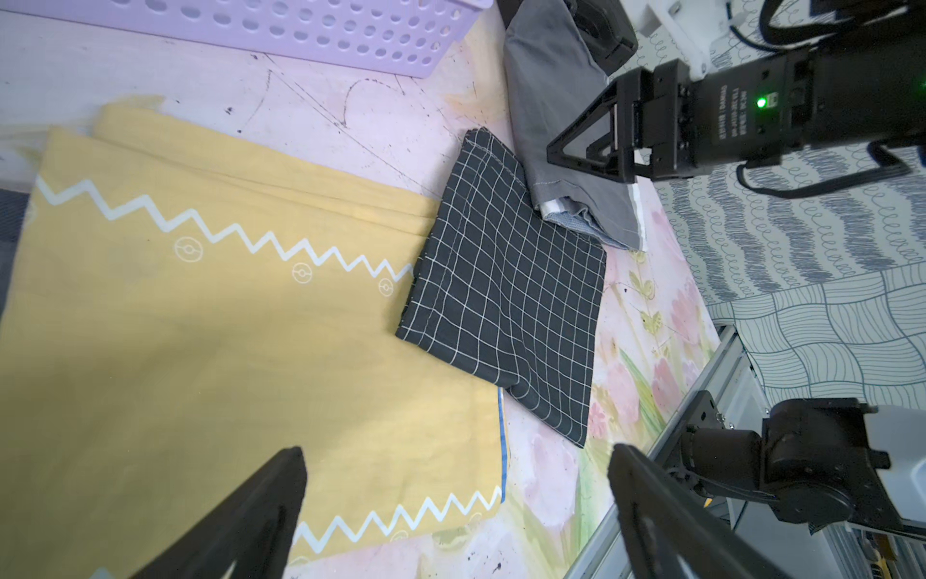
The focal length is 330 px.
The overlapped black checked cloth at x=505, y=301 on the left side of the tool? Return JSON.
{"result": false}
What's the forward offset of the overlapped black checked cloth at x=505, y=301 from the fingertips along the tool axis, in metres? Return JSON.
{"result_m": 0.165}
